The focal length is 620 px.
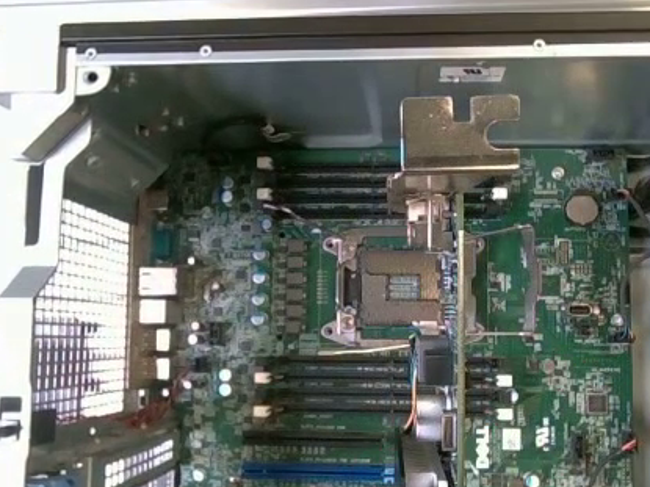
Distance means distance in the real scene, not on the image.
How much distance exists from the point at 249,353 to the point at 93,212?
0.128 meters

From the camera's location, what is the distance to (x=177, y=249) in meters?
0.412

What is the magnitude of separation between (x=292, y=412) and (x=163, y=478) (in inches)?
3.36

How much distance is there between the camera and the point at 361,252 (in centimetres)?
39.3

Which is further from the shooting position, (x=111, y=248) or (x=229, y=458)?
(x=229, y=458)

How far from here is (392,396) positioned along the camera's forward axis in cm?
37.5

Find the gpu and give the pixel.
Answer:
[458, 367]

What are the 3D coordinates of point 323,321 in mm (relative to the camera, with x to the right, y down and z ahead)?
(-1, 50, 392)

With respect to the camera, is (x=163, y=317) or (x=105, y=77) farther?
(x=163, y=317)

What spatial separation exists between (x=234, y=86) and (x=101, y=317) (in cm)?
14.1

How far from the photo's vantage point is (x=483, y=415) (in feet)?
1.199

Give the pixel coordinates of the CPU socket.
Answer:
(386, 284)

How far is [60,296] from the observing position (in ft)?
0.945

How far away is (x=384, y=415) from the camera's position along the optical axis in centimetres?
37.5

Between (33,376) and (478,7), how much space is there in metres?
0.360

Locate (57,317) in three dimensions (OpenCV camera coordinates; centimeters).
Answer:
(-12.0, 3.4, 28.6)

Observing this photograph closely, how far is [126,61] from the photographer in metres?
0.273

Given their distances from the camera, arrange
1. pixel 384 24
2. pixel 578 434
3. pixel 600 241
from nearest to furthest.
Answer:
1. pixel 384 24
2. pixel 578 434
3. pixel 600 241

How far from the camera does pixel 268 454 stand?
1.258ft
